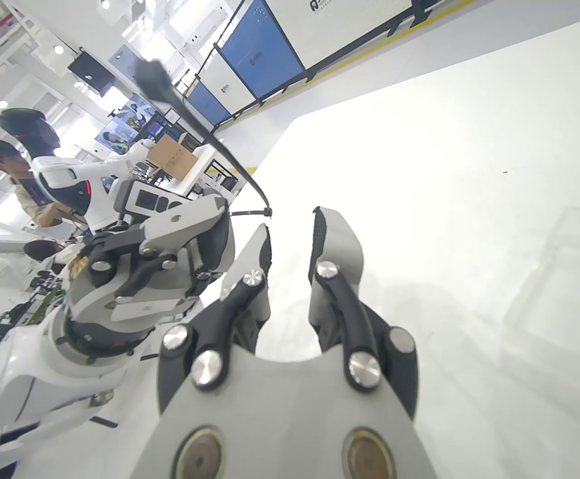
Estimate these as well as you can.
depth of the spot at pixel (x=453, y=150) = 25.7 cm
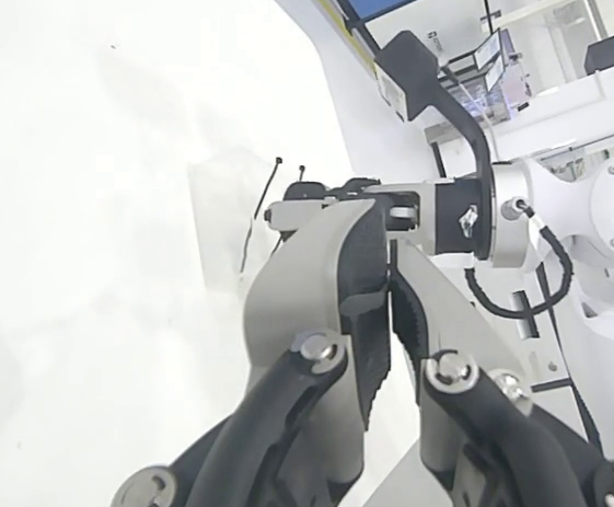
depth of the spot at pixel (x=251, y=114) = 51.4 cm
